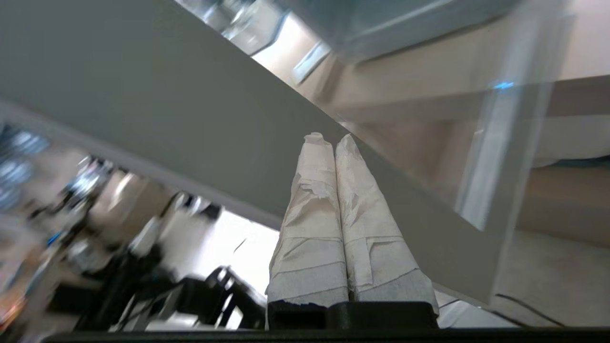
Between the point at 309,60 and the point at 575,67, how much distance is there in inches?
25.24

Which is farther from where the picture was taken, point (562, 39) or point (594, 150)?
point (594, 150)

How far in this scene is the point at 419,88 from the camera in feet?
1.714

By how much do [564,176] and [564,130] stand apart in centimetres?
17.7

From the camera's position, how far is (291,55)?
100.9 cm

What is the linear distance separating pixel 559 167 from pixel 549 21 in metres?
0.518

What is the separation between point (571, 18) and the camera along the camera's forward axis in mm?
377

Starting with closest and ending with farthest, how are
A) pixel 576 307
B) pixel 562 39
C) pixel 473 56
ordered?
1. pixel 562 39
2. pixel 473 56
3. pixel 576 307

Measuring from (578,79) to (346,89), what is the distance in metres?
0.412

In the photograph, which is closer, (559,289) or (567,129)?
(567,129)

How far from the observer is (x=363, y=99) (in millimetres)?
626

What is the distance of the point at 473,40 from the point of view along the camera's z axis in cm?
47.2

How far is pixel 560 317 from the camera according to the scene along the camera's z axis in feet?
3.041

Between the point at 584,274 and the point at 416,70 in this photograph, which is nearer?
the point at 416,70

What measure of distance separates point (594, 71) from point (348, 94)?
40.9cm

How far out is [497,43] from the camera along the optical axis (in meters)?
0.438

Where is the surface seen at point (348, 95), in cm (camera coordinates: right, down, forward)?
(9.0, -16.7, 67.2)

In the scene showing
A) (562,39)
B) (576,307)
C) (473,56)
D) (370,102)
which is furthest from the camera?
(576,307)

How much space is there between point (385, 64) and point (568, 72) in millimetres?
311

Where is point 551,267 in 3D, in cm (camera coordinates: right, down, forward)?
(78.8, 30.7, 99.0)

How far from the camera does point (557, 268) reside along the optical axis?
97.7 cm

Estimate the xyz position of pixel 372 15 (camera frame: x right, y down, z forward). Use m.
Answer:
(0.134, -0.316, 0.622)

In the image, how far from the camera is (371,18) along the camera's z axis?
0.623 m
